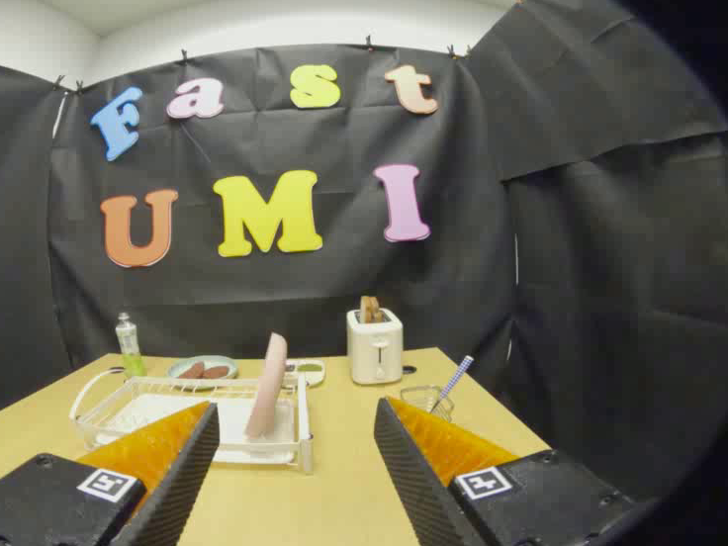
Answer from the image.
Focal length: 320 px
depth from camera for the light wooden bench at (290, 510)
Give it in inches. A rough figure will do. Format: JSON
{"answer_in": 11}
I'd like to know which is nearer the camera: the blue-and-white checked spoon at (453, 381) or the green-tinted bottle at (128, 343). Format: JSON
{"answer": "blue-and-white checked spoon"}
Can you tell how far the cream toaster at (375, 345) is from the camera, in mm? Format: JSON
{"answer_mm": 719}
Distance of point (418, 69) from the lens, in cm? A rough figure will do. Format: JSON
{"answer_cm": 104}
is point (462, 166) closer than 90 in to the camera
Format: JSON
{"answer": true}
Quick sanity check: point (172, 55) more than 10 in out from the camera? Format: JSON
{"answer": true}
